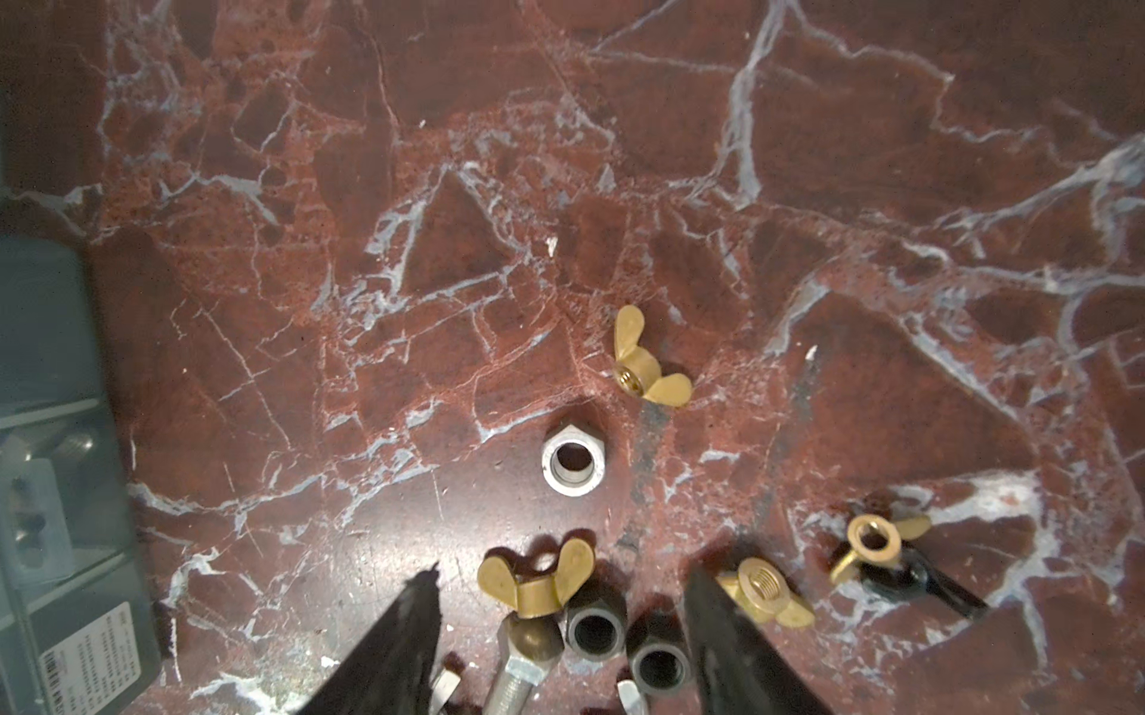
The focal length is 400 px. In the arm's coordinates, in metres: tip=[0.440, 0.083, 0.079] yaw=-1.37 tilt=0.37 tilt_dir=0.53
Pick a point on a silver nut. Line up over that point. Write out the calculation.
Silver nut: at (574, 448)
Spot straight below the gripper: (573, 478)
Gap right in the picture ≈ 0.000 m
Gap up in the picture ≈ 0.009 m
Picture right, in the arm's axes = (cos(yaw), sin(yaw)) = (cos(-1.37), sin(-1.37)) = (0.199, -0.980)
Picture up, in the arm's axes = (-sin(yaw), cos(yaw)) = (0.980, 0.199)
Move = gap right × picture right + gap up × picture up = 0.000 × (0.199, -0.980) + 0.009 × (0.980, 0.199) = (0.009, 0.002) m
Target = tip + move = (0.440, 0.083) + (0.009, 0.002) = (0.449, 0.085) m
Length of the move = √(0.009² + 0.002²) = 0.009 m
Lined up before the move (within 0.02 m)? 0.009 < 0.02, so yes
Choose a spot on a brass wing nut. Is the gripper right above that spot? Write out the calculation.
Brass wing nut: at (538, 597)
Spot straight below the gripper: (573, 478)
Gap right in the picture ≈ -0.013 m
Gap up in the picture ≈ -0.044 m
Picture right, in the arm's axes = (cos(yaw), sin(yaw)) = (cos(-1.37), sin(-1.37)) = (0.199, -0.980)
Picture up, in the arm's axes = (-sin(yaw), cos(yaw)) = (0.980, 0.199)
Move = gap right × picture right + gap up × picture up = -0.013 × (0.199, -0.980) + (-0.044) × (0.980, 0.199) = (-0.046, 0.004) m
Target = tip + move = (0.440, 0.083) + (-0.046, 0.004) = (0.394, 0.087) m
Length of the move = √((-0.046)² + 0.004²) = 0.046 m
Lined up (within 0.02 m)? 0.046 ≥ 0.02, so no
